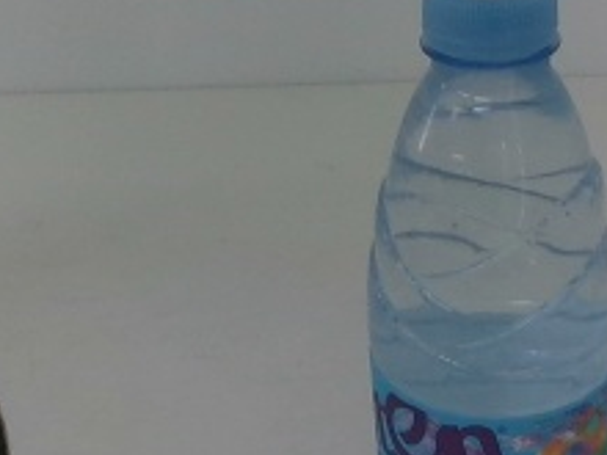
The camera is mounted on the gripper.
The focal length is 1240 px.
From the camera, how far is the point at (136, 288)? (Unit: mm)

482 mm

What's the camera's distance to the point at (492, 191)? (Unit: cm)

29.5 cm

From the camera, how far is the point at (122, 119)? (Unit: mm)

620 mm

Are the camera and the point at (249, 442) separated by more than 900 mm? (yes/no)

no

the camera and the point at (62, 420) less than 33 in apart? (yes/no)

yes

